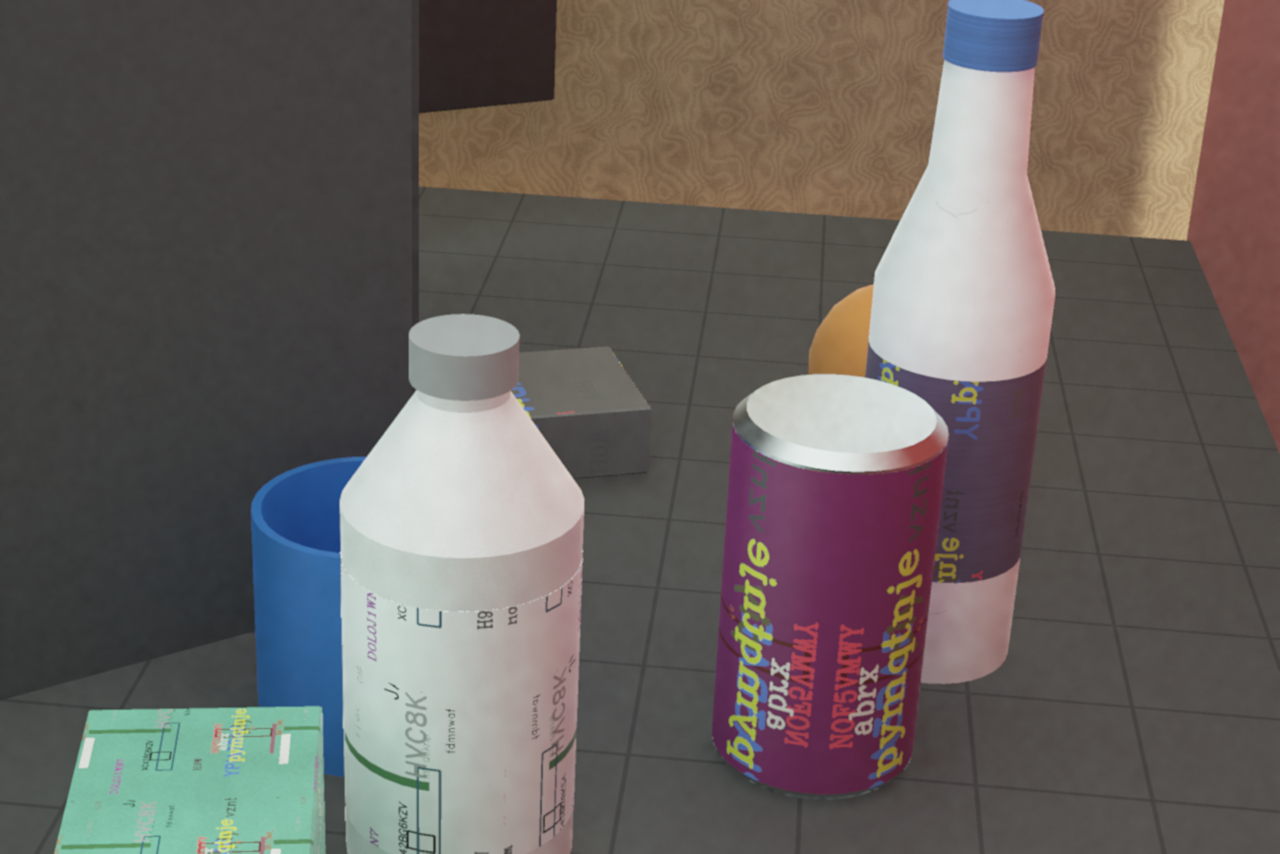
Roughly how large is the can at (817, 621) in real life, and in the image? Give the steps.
Actual size: about 13.3 cm
Edges: (798, 797), (846, 375)
Size in pixels = sqrt((846 - 798)^2 + (797 - 375)^2) = 425 px
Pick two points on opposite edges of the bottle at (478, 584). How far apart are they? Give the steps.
Actual size: about 6.7 cm
Edges: (341, 584), (581, 584)
Size in pixels = 581 - 341 = 240 px
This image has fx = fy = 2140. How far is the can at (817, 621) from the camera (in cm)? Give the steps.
Distance from the camera = focal length * actual size / size in pixels = 2140 * 13.3 / 425 = 67.0 cm
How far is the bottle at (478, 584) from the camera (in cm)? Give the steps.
Distance from the camera = focal length * actual size / size in pixels = 2140 * 6.7 / 240 = 59.7 cm
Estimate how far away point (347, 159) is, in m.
0.709
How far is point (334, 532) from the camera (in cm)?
71.6
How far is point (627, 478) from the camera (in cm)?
88.3
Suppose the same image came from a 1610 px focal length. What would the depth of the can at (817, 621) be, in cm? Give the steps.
Distance from the camera = focal length * actual size / size in pixels = 1610 * 13.3 / 425 = 50.4 cm
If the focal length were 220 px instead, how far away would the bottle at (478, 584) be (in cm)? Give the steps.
Distance from the camera = focal length * actual size / size in pixels = 220 * 6.7 / 240 = 6.1 cm
